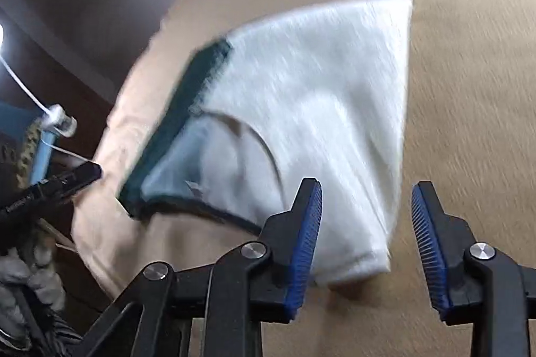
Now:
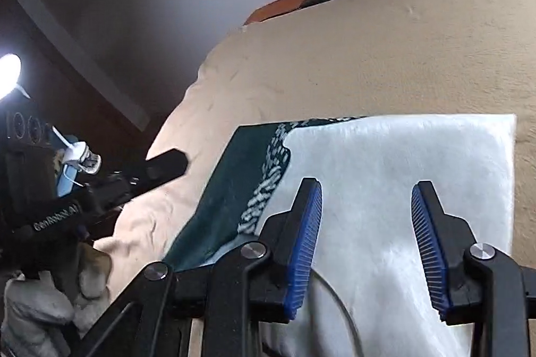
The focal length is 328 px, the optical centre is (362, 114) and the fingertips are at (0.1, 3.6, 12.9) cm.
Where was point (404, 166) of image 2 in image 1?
[319, 40]
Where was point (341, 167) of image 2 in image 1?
[269, 47]
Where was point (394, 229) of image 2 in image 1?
[307, 86]
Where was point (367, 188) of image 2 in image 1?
[288, 59]
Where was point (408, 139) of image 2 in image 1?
[323, 21]
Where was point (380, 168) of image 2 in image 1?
[299, 44]
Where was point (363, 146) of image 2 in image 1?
[287, 30]
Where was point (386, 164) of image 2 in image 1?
[305, 40]
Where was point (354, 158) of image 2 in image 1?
[279, 39]
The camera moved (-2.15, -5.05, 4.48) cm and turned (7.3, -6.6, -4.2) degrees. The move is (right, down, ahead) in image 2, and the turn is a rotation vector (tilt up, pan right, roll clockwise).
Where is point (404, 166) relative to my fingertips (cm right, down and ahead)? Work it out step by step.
In image 1: (319, 40)
Lens distortion: small
With the camera's turn undone = (319, 40) rotated by (-7.3, 6.6, 4.2) degrees = (361, 82)
Parallax in y = 82 - 166 = -84 px
Pixels from centre = 82 - 114 = -32 px
Depth = (focal length * move down - pixels from centre * move ahead) / parallax = (328 * (-5.05) - (-32) * 4.48) / (-84) = (-1656.4 - (-143.36)) / (-84) = -1513.04 / (-84) = 18.0 cm
Right of the camera = (x - centre x) * depth / focal length = (404 - 362) * 18.0 / 328 = 2.3 cm
Down from the camera = (y - centre y) * depth / focal length = (166 - 114) * 18.0 / 328 = 2.9 cm
Offset = (right, down, depth) - fingertips = (2.3, 2.9, 18.0) - (0.1, 3.6, 12.9) = (2.2, -0.7, 5.1) cm
Is that point where the fingertips would close? no
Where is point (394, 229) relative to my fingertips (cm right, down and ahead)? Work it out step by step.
In image 1: (307, 86)
Lens distortion: small
With the camera's turn undone = (307, 86) rotated by (-7.3, 6.6, 4.2) degrees = (346, 125)
Parallax in y = 125 - 229 = -104 px
Pixels from centre = 125 - 114 = 11 px
Depth = (focal length * move down - pixels from centre * move ahead) / parallax = (328 * (-5.05) - 11 * 4.48) / (-104) = (-1656.4 - 49.28) / (-104) = -1705.68 / (-104) = 16.4 cm
Right of the camera ≈ 1.7 cm
Down from the camera ≈ 6.1 cm
Offset = (right, down, depth) - fingertips = (1.7, 6.1, 16.4) - (0.1, 3.6, 12.9) = (1.6, 2.5, 3.5) cm
Is that point where the fingertips would close? no
